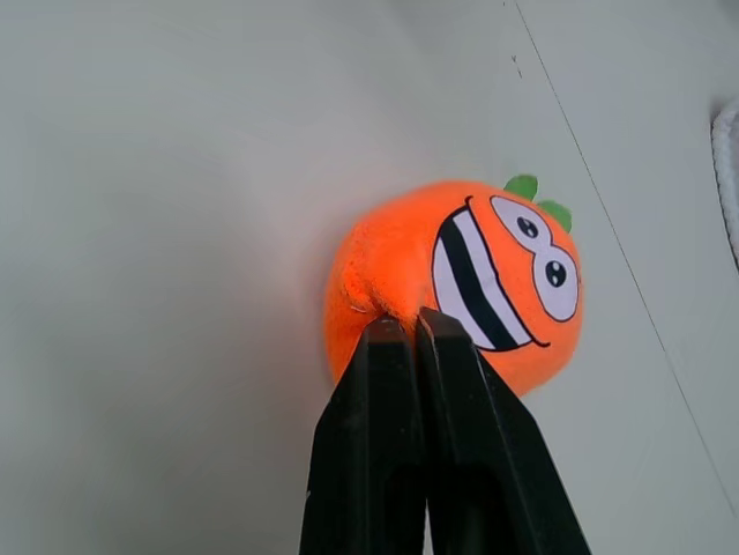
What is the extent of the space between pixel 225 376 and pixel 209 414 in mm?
10

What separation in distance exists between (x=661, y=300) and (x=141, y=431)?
0.28 meters

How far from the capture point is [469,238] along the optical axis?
0.12 meters

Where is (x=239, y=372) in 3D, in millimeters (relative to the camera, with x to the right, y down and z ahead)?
(-33, 25, 120)

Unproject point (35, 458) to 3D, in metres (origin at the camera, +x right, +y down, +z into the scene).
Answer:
(-0.069, 0.038, 0.094)

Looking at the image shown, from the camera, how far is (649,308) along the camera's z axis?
0.25m

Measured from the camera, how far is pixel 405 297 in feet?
0.34

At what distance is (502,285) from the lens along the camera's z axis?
122mm

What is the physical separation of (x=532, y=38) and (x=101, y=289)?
231mm

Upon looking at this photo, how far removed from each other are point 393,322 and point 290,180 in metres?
0.07

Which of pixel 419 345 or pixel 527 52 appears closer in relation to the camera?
pixel 419 345

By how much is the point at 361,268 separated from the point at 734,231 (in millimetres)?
346

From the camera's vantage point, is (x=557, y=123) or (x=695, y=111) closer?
(x=557, y=123)

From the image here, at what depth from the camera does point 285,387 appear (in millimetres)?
125

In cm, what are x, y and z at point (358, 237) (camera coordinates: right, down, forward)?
(-0.1, -1.0, 11.9)

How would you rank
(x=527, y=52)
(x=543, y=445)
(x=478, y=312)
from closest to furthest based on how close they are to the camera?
1. (x=543, y=445)
2. (x=478, y=312)
3. (x=527, y=52)

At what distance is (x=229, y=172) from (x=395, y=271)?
2.36 inches

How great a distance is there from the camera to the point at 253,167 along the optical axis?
0.446ft

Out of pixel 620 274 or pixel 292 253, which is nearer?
pixel 292 253

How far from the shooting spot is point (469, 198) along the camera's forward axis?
0.432 ft

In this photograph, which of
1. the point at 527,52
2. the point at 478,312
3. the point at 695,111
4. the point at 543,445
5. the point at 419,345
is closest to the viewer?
the point at 543,445

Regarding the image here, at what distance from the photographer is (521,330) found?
4.91 inches

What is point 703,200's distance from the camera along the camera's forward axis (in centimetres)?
31.8
